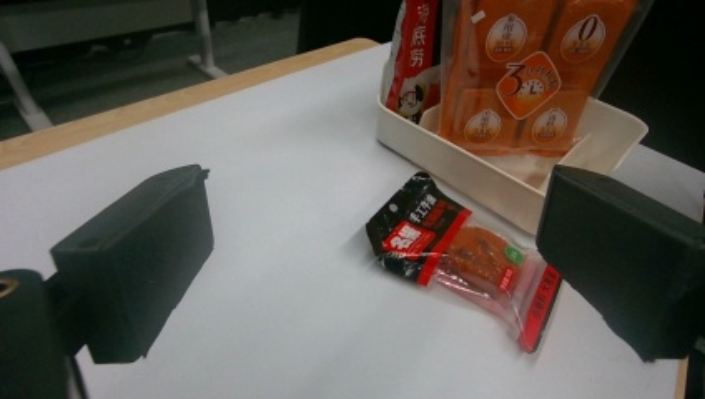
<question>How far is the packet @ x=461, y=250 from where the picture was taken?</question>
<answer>Depth: 28.9 centimetres.</answer>
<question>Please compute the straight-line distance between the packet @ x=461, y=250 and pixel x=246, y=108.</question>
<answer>29.9 centimetres</answer>
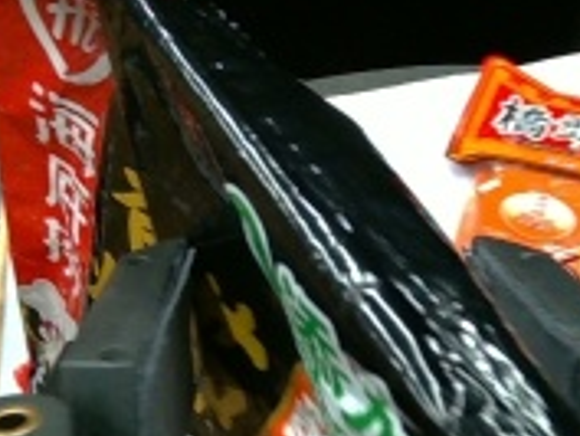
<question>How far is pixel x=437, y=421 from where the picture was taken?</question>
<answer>Depth: 6.1 centimetres.</answer>
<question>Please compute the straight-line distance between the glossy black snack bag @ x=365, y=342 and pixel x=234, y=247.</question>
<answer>2.3 centimetres</answer>
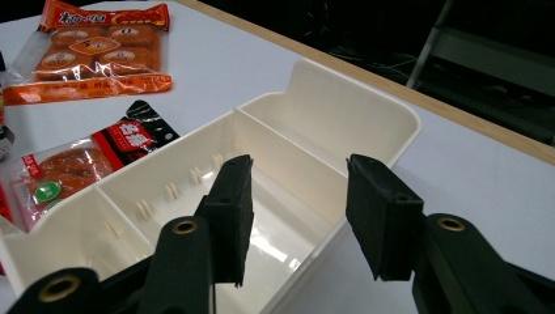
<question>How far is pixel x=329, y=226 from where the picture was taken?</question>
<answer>Depth: 23.2 centimetres.</answer>
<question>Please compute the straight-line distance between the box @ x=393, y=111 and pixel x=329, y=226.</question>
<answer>10.4 centimetres</answer>
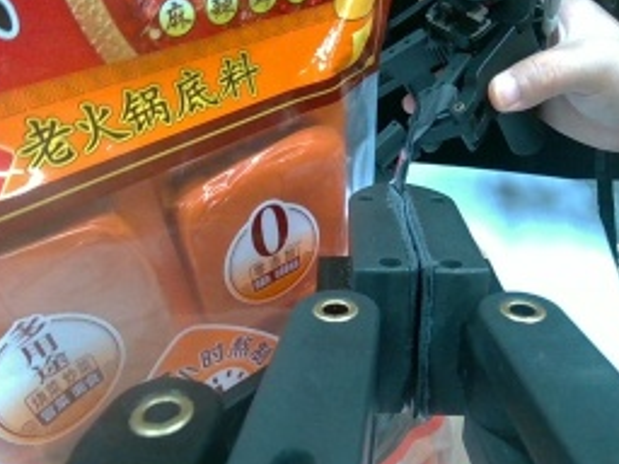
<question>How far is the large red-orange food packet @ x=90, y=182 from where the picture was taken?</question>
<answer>Depth: 12.7 centimetres.</answer>
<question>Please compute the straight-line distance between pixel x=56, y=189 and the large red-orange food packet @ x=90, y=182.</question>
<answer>0.7 centimetres</answer>
